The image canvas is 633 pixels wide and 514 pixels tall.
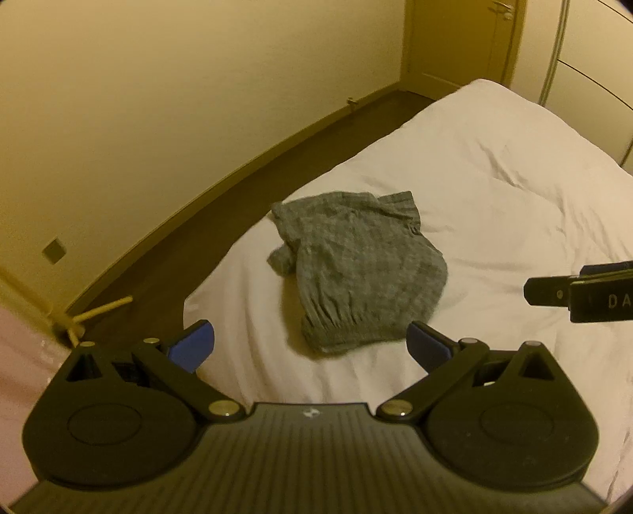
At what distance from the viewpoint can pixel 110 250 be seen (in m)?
1.08

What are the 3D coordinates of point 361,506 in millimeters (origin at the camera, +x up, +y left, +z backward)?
(-41, -7, -35)

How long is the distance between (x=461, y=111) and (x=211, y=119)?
3.304ft

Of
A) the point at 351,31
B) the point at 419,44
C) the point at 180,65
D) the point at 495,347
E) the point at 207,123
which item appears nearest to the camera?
the point at 495,347

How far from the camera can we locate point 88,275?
40.62 inches

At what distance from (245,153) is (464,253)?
4.042 feet

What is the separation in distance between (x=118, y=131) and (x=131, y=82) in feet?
0.62

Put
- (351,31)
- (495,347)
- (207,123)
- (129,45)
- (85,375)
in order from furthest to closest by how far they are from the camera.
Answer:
(351,31) → (207,123) → (129,45) → (495,347) → (85,375)

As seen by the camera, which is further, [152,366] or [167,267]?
[167,267]

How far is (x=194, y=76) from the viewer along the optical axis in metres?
0.98

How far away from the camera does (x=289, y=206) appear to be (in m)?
0.50

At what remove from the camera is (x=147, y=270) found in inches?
46.35

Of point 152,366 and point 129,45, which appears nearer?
point 152,366

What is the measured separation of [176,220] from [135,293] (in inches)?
15.57

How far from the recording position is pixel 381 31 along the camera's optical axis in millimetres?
1633

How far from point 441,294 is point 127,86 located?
116.1 cm

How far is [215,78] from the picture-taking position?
1055 millimetres

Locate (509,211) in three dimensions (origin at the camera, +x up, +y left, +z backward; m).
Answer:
(0.095, -0.412, -0.543)

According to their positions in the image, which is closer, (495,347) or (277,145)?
(495,347)

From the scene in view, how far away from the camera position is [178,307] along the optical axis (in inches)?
42.44

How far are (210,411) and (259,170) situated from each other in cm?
158.6

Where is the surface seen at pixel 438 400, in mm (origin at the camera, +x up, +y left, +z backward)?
(-36, -30, -64)

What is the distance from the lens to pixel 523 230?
1.688 feet
